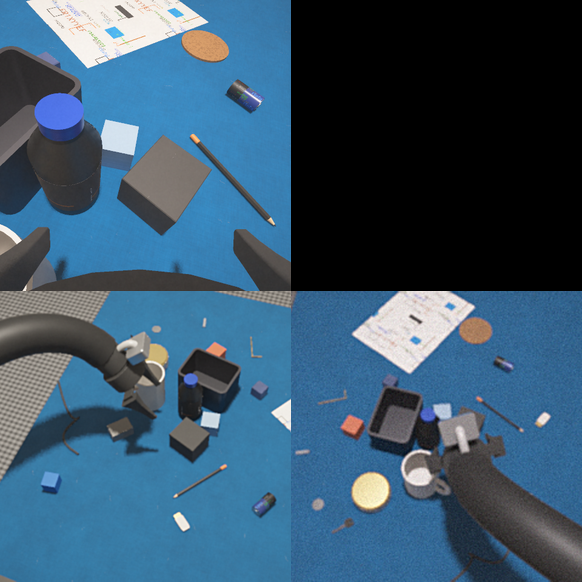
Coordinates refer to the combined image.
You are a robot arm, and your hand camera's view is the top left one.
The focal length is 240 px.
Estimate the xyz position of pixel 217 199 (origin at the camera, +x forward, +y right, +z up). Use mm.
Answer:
(287, 86, -64)

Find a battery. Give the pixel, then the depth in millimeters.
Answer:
(245, 95), 366 millimeters

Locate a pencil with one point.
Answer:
(233, 179)

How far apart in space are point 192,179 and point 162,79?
0.680 feet

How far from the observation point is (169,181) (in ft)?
0.740

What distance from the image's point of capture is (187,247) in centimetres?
25.0

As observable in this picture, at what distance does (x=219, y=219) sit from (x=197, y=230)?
3.1cm

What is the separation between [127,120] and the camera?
0.325 meters

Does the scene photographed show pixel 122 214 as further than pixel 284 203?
No

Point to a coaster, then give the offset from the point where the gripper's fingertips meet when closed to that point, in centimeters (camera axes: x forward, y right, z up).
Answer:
[205, 46], offset (32.0, 11.4, 23.6)

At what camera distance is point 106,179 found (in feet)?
0.895

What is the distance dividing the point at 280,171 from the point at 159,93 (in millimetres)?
200

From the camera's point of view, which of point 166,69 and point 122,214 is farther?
point 166,69

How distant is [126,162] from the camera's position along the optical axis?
0.266 metres

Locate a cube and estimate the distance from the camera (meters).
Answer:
(118,144), 0.254 meters

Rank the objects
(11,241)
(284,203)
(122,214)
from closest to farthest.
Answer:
(11,241), (122,214), (284,203)

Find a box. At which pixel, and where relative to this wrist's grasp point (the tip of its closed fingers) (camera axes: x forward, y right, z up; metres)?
(162, 184), offset (0.096, 0.019, 0.014)

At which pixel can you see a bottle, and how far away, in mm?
[66, 154], 158 mm

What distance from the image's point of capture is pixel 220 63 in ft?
1.420

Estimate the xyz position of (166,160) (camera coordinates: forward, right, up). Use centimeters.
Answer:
(23.7, 2.1, -1.5)

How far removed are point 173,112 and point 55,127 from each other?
23.3 cm

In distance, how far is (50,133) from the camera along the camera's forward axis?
0.143 meters

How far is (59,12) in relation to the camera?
0.430 metres
